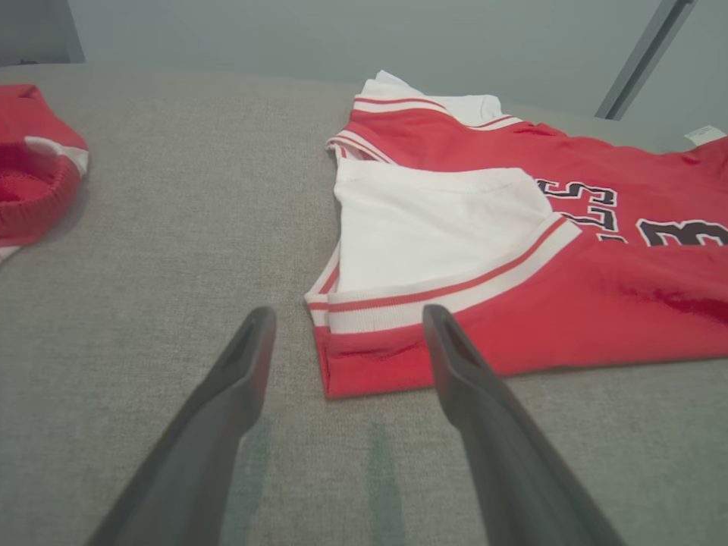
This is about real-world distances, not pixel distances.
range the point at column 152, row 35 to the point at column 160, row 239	625 mm
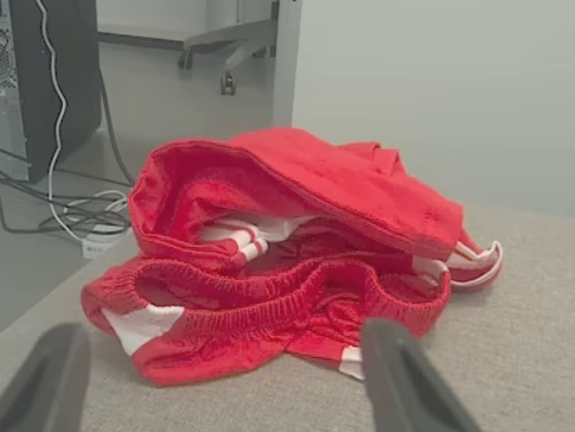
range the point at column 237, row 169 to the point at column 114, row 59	2929 mm
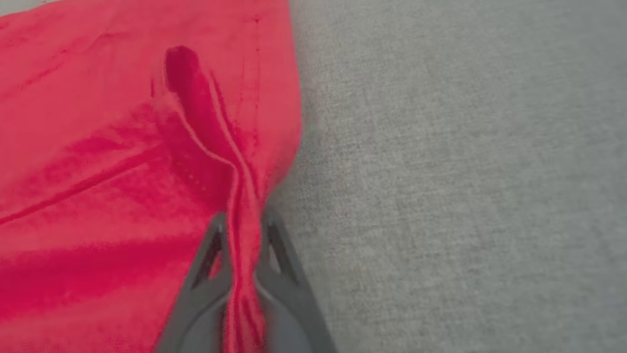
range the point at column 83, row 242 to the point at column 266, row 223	71 mm
